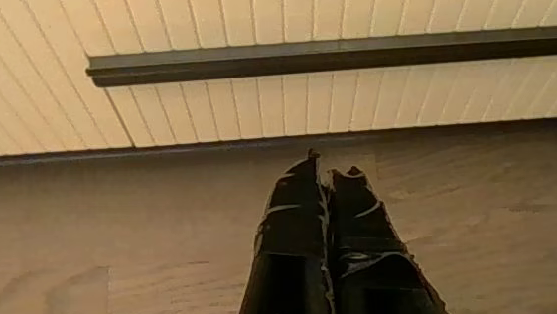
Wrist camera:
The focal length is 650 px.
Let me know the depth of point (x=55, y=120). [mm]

774 mm

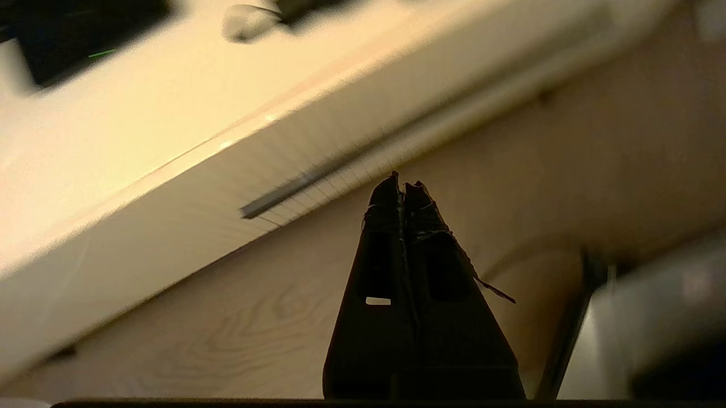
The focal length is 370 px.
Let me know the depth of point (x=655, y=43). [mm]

1001 mm

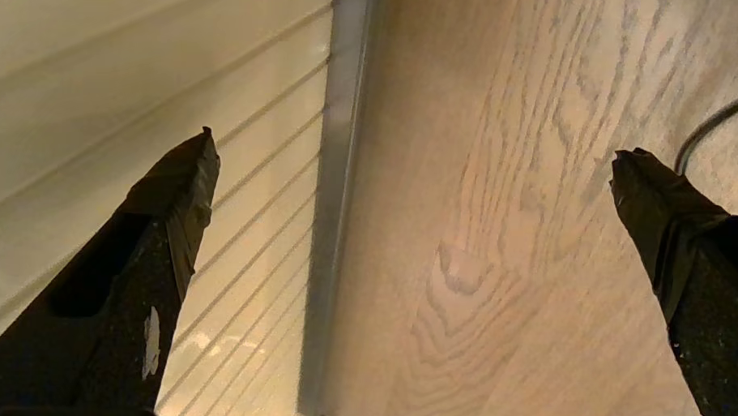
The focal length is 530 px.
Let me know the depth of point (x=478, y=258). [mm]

559 mm

